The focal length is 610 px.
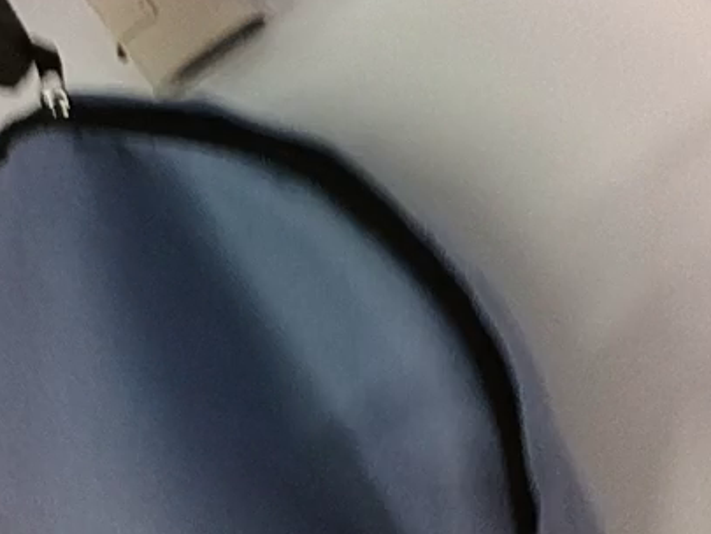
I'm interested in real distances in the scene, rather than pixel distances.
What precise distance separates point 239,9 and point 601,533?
319 mm

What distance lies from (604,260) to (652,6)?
160 millimetres

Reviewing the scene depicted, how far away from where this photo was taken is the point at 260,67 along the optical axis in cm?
31.7

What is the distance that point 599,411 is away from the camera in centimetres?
24.4

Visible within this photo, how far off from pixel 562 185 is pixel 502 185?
1.14 inches

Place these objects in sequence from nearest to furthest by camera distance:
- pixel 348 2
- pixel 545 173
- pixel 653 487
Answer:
1. pixel 653 487
2. pixel 545 173
3. pixel 348 2

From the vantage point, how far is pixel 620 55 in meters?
0.290

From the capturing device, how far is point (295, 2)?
32.7 centimetres

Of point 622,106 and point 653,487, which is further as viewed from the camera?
point 622,106

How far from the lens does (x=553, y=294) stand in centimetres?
26.2

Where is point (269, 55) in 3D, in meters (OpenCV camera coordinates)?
(-0.047, -0.117, 0.319)

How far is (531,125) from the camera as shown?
286mm

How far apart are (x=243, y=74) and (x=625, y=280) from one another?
224 mm

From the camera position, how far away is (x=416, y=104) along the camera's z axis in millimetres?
297

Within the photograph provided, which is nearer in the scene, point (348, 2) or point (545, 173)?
point (545, 173)

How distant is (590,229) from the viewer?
0.267 metres

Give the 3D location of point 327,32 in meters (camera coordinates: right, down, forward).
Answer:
(-0.015, -0.130, 0.318)

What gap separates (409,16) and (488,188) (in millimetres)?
111

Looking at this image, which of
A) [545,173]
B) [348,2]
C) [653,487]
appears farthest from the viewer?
[348,2]

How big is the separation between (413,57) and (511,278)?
12.8cm

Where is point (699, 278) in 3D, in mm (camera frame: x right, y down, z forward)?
(161, 5, 253)

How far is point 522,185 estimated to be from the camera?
0.278 m
